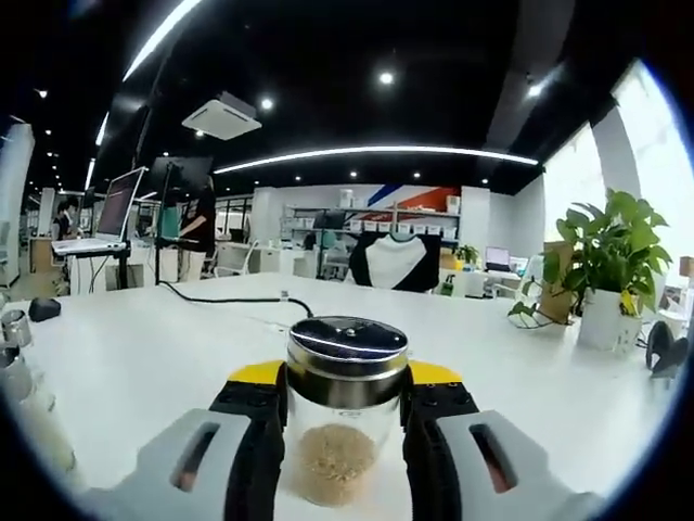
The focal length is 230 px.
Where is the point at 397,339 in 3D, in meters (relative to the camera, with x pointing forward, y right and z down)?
(0.097, 0.024, 0.035)

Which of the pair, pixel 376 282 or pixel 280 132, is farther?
pixel 280 132

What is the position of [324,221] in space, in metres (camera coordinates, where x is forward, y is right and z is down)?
(3.748, -0.330, -0.630)

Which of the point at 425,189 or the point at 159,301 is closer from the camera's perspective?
the point at 159,301

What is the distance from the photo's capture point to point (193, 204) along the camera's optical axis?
1.868 metres

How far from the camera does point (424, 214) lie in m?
4.629

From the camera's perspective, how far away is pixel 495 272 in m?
2.272

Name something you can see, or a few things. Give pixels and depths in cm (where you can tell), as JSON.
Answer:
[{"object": "white counter", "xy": [164, 358], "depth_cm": 20.8}, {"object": "potted plant", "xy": [605, 271]}]

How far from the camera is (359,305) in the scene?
0.630m

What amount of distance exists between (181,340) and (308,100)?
11.162 feet

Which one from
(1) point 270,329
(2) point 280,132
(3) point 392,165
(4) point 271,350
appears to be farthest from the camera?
(3) point 392,165

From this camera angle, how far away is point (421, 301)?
0.737 metres

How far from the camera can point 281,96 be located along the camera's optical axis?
2522mm

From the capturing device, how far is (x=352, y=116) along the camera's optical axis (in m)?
3.054

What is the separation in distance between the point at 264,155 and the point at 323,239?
2448mm

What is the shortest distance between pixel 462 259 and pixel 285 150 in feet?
12.600

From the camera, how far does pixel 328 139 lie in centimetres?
380.4

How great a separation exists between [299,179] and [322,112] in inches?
105.44
